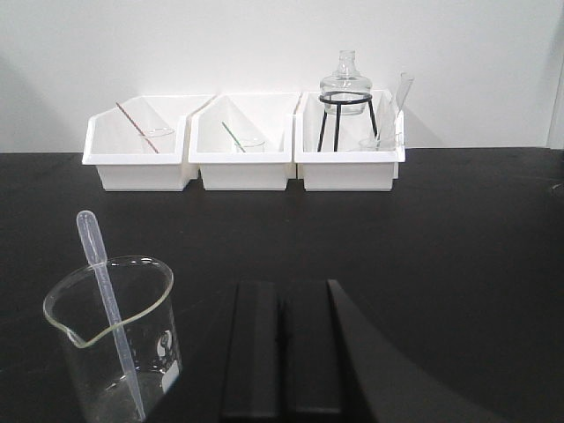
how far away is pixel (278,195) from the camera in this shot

638 millimeters

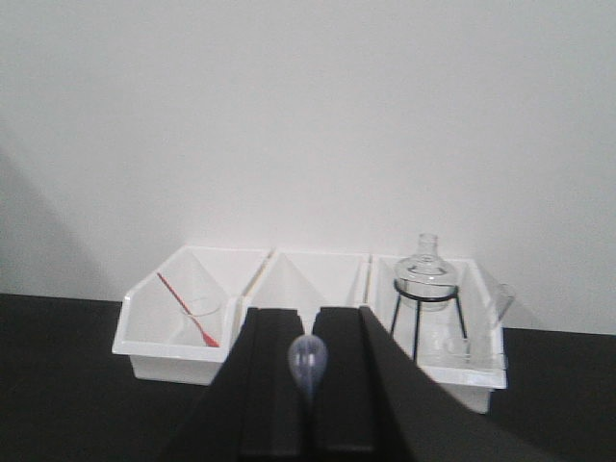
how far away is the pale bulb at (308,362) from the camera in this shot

94 millimeters

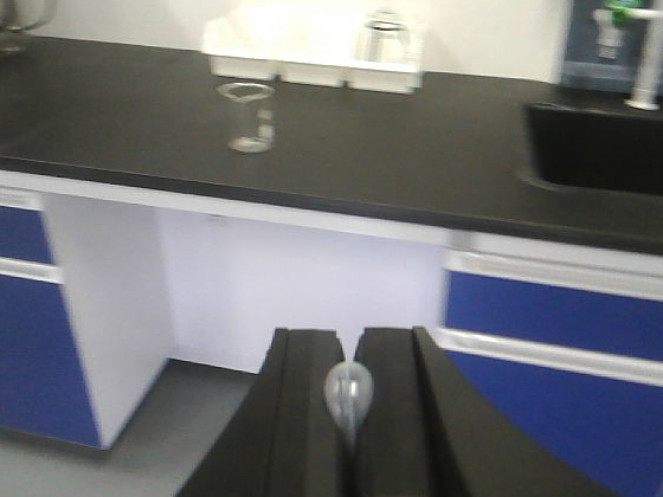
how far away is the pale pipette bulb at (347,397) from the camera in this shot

98 millimeters

